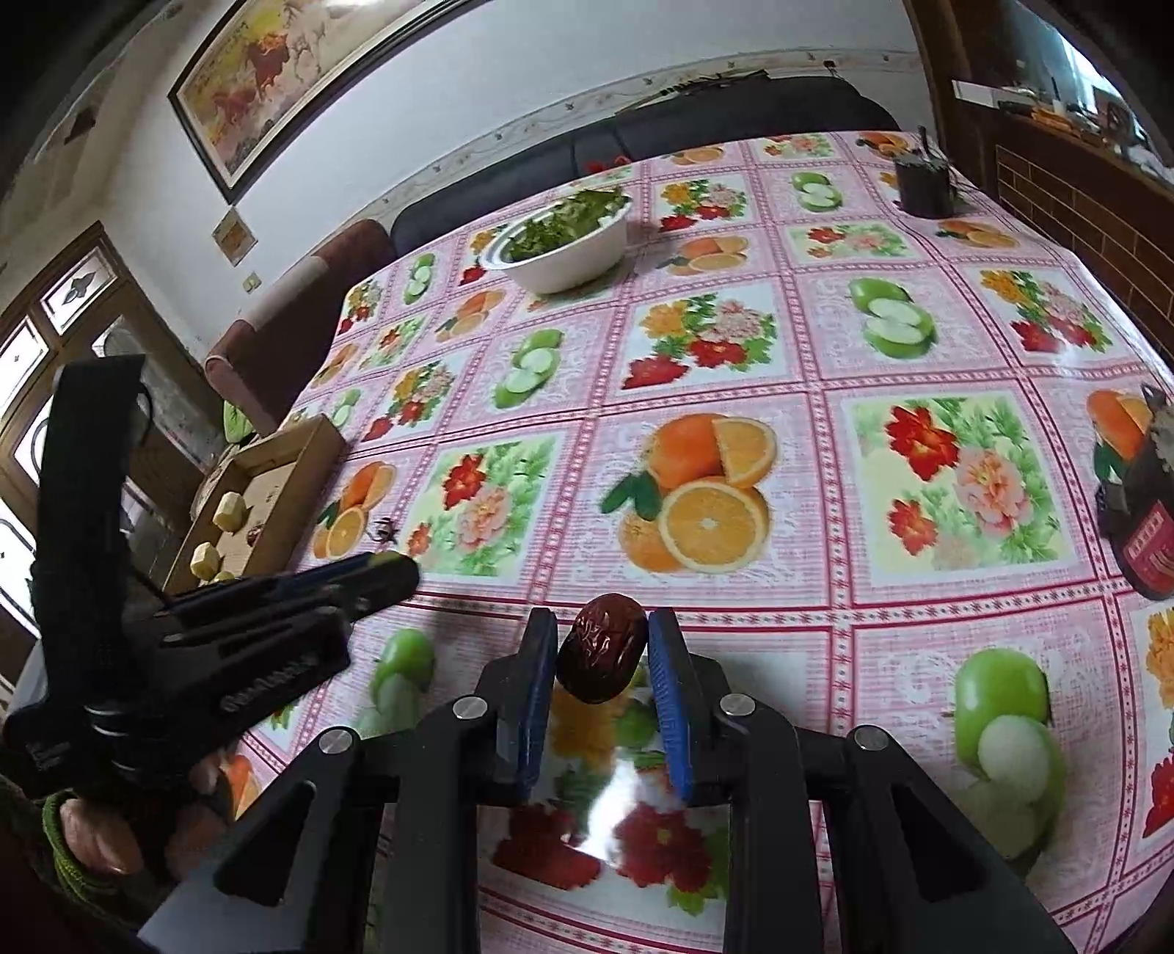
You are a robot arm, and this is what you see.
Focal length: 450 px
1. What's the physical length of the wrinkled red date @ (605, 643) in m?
0.032 m
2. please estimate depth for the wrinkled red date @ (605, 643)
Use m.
0.116 m
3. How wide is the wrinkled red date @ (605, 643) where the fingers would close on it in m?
0.020 m
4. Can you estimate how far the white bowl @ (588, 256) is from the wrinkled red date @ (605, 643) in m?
0.322 m
